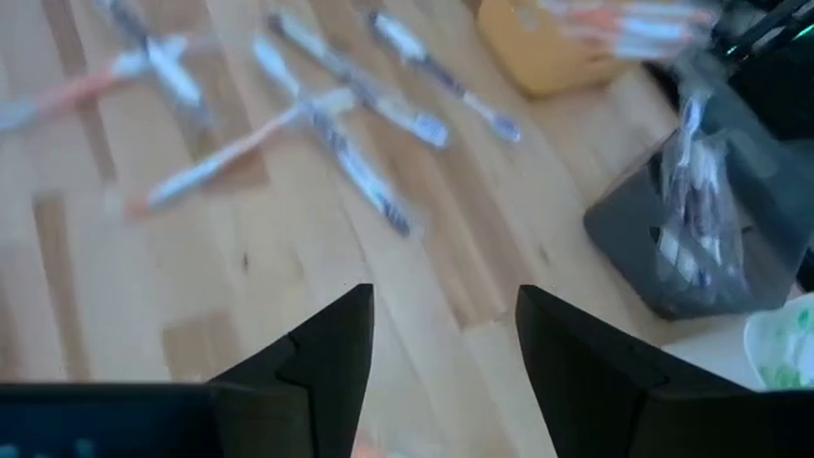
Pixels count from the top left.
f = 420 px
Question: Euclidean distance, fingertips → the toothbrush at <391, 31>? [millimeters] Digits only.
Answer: 343

